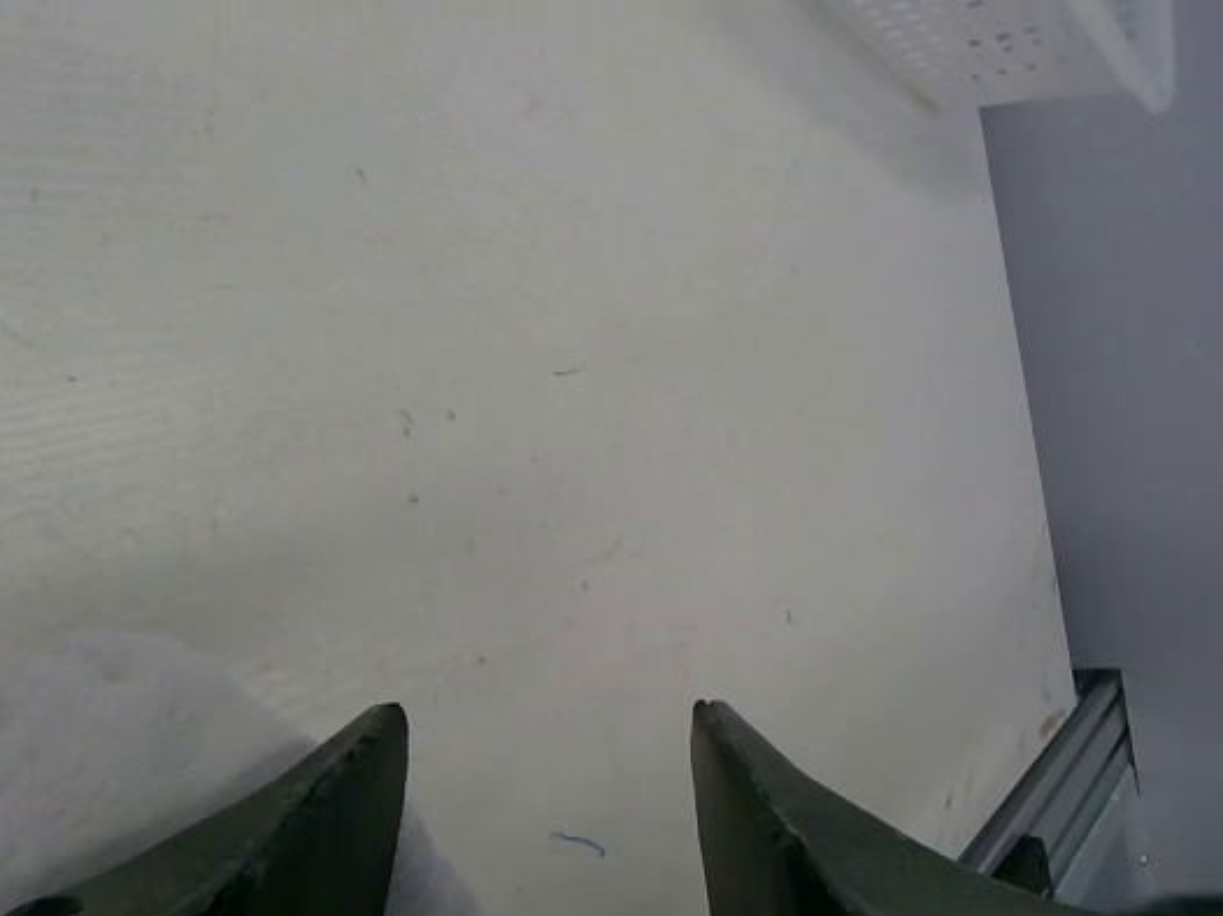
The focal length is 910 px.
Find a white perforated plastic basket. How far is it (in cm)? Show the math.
Pixel: (966, 52)
Edge pixels: (882, 55), (1173, 55)
Apparent span = 1173 - 882 = 291 px
Real span ~ 14.4 cm
Depth = focal length * real span / apparent span = 910 * 14.4 / 291 = 45.0 cm
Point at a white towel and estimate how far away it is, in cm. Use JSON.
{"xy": [5, 791], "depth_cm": 14.2}
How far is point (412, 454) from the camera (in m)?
0.24
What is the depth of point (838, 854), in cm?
8.5
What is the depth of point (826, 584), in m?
0.38
